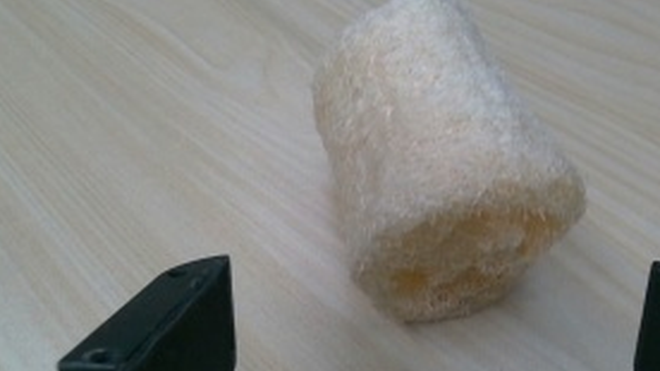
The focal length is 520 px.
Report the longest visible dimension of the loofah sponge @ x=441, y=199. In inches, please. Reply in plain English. Measured end to end, the loofah sponge @ x=441, y=199 is approximately 3.4 in.
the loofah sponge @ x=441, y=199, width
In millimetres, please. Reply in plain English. The real width of the loofah sponge @ x=441, y=199 is roughly 56 mm.
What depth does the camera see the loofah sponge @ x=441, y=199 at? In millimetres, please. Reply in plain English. Measured from the camera, the loofah sponge @ x=441, y=199 is 115 mm away.
